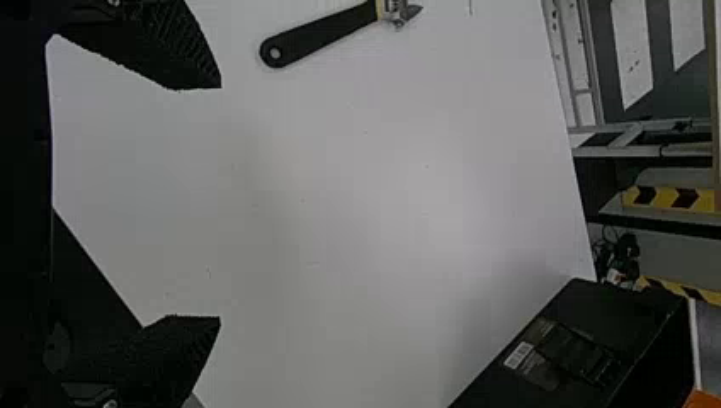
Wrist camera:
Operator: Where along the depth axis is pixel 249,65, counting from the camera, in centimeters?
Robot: around 31 centimeters
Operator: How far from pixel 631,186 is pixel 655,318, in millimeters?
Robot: around 2194 millimeters
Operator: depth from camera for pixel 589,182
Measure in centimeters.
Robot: around 202 centimeters
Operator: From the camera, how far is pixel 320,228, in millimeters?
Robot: around 362 millimeters
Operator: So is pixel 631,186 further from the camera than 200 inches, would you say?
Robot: no
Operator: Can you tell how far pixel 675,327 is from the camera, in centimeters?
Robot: around 52 centimeters
